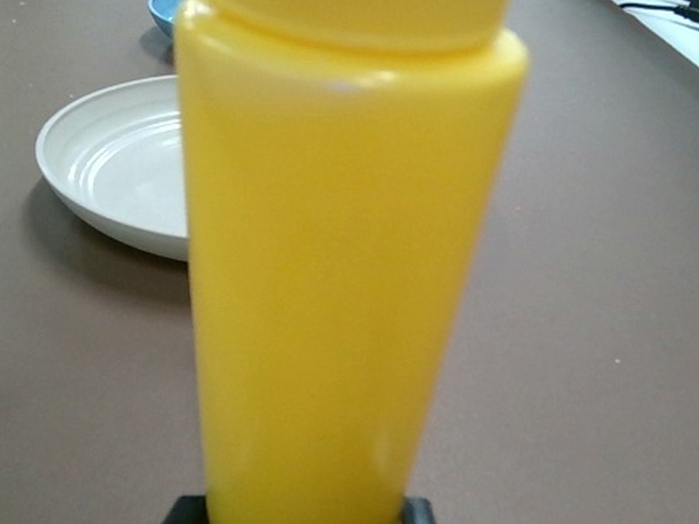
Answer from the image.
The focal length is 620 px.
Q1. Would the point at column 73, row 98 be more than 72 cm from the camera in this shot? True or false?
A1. False.

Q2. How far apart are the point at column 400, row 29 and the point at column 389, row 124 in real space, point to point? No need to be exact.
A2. I'd say 1 cm.

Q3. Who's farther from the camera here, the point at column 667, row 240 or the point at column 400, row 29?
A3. The point at column 667, row 240 lies farther out.

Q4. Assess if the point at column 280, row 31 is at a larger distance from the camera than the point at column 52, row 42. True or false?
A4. False.

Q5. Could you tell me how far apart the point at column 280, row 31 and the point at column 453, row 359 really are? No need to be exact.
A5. About 19 cm.

